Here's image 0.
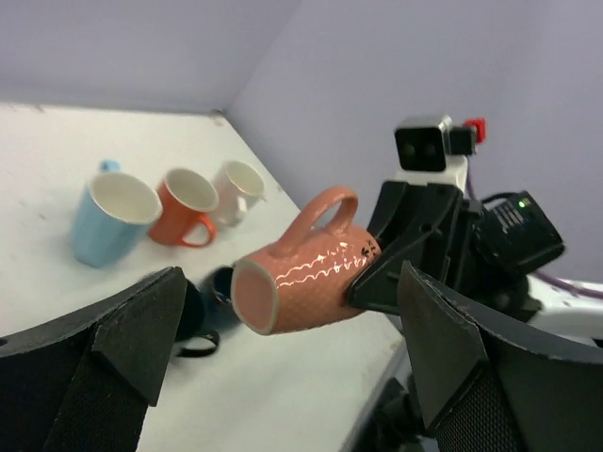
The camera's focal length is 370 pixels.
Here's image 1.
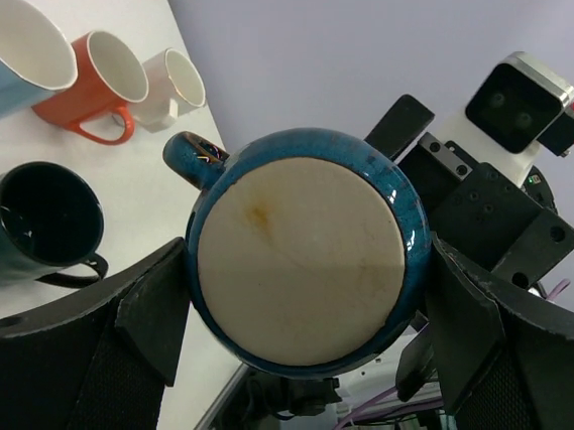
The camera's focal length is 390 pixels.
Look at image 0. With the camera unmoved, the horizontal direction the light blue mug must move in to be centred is right.
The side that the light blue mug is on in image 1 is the left.
